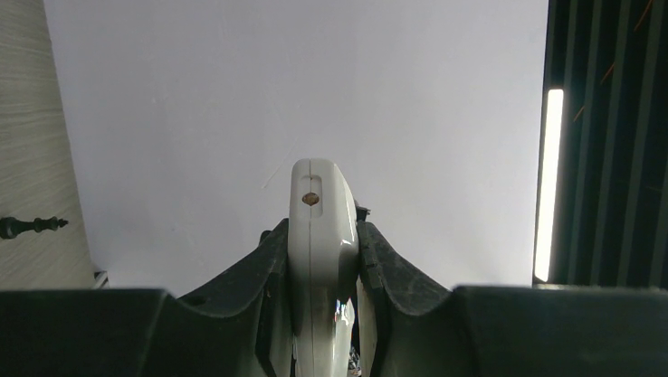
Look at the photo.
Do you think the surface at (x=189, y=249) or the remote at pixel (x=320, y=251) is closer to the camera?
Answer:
The remote at pixel (x=320, y=251)
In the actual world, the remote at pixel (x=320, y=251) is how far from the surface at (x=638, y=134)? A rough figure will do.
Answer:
237 centimetres
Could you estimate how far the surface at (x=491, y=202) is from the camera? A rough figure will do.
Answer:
88 centimetres
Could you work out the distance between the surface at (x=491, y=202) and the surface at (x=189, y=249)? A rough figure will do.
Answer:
65 centimetres
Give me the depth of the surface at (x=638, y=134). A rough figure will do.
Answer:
191 centimetres
